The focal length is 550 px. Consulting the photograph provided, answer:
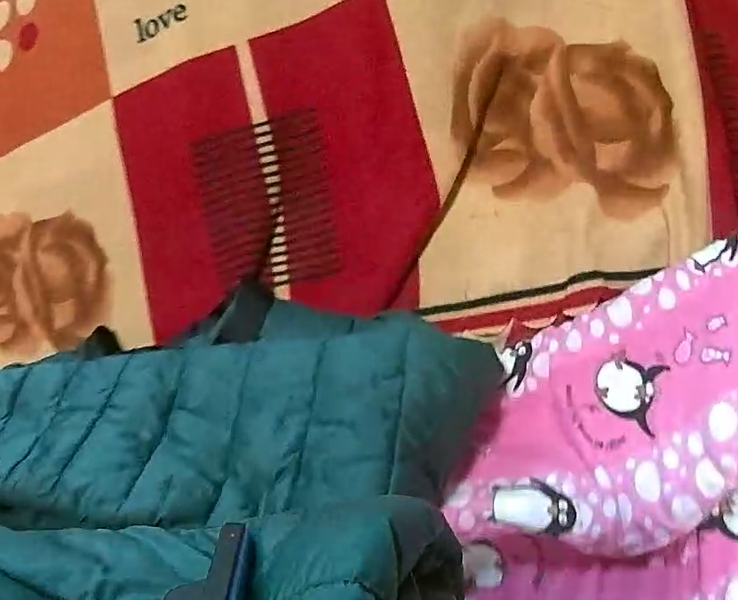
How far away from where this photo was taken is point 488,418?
36.0 cm

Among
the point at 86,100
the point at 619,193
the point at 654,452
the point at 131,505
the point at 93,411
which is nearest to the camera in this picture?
the point at 131,505

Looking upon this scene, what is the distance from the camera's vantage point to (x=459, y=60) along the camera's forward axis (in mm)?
400

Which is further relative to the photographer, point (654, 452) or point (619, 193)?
point (619, 193)

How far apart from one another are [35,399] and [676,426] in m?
0.437

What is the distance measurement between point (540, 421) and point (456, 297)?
11.2 cm

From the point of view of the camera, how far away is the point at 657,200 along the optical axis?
1.218ft

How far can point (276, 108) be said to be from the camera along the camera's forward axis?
42.5cm

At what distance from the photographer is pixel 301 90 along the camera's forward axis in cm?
42.1

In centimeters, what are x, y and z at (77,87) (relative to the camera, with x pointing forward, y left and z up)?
(44.4, 26.5, 21.6)

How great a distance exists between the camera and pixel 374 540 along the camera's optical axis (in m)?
0.098

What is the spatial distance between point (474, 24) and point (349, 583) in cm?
41.8

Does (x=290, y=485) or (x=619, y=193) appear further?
(x=619, y=193)

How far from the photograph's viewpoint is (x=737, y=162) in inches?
13.48

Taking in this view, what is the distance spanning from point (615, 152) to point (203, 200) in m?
0.332

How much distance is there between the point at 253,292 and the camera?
414 mm

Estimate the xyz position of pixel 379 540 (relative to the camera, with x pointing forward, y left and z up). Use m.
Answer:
(0.098, -0.003, -0.046)

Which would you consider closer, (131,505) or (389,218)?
(131,505)

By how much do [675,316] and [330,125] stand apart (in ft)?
0.936

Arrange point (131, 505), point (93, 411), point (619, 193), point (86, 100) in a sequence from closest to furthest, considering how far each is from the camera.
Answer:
point (131, 505) < point (93, 411) < point (619, 193) < point (86, 100)

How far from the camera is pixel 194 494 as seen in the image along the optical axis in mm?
270

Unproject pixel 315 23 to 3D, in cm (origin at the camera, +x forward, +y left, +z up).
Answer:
(41.0, 3.6, 22.9)

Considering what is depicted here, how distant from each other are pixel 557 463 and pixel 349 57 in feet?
1.094
